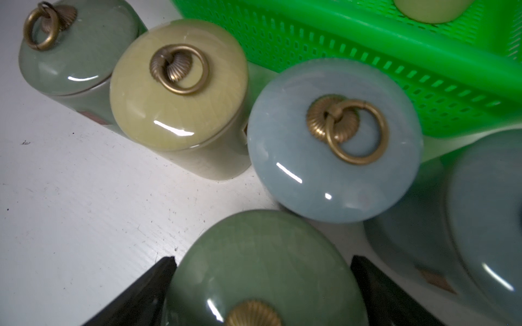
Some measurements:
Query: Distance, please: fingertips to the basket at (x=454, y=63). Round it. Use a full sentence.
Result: Measured from the fingertips, the basket at (x=454, y=63) is 14cm away.
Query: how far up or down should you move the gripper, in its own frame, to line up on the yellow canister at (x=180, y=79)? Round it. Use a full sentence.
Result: For the arm to point straight at the yellow canister at (x=180, y=79), its up/down shift in the tool frame is 8cm up.
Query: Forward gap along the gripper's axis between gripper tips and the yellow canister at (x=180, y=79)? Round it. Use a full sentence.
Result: The approach depth from the fingertips to the yellow canister at (x=180, y=79) is about 3cm.
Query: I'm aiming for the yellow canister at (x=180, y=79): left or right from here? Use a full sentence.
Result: In the photo, the yellow canister at (x=180, y=79) is found to the left of the gripper.
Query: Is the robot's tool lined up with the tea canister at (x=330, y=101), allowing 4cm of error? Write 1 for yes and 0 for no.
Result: 0
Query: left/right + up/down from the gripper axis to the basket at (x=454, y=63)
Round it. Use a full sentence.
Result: Aligning the claw with the basket at (x=454, y=63) in the gripper's own frame takes 10cm right and 9cm up.
